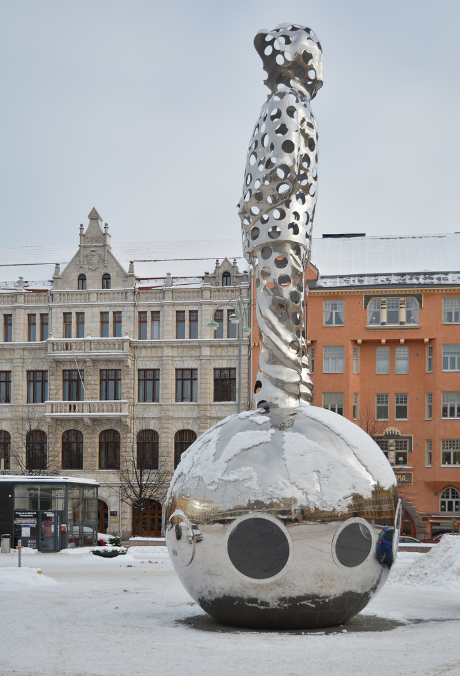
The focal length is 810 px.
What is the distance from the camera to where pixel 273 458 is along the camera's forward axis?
8.98m

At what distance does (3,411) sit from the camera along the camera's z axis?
49.6 m

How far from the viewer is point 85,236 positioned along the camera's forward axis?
5044cm

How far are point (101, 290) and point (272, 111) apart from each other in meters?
39.2

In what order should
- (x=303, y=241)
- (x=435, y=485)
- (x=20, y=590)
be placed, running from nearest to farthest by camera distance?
1. (x=303, y=241)
2. (x=20, y=590)
3. (x=435, y=485)

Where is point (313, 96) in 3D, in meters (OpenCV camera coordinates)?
(1.18, -3.44, 11.55)

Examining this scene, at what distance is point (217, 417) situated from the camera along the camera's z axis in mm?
48062

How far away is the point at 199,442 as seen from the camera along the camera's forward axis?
9.97 metres

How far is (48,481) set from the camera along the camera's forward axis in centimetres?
3278

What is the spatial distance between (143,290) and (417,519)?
20.5 meters

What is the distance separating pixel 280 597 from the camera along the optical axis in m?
8.77

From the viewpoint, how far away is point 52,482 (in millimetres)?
32969

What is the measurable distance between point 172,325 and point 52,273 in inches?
379

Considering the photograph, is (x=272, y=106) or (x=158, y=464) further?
(x=158, y=464)

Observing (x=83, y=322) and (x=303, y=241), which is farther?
(x=83, y=322)

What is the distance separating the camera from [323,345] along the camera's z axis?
153 feet

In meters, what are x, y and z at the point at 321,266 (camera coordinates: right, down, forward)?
(5.42, -4.26, 48.34)

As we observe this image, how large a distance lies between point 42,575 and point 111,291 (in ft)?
107

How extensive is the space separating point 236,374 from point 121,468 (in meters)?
8.67

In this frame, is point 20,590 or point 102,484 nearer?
point 20,590

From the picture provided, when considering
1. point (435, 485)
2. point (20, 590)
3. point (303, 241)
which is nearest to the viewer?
point (303, 241)

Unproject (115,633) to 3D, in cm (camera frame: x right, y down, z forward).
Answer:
(-136, 350, 962)

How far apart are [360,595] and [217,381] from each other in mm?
39564
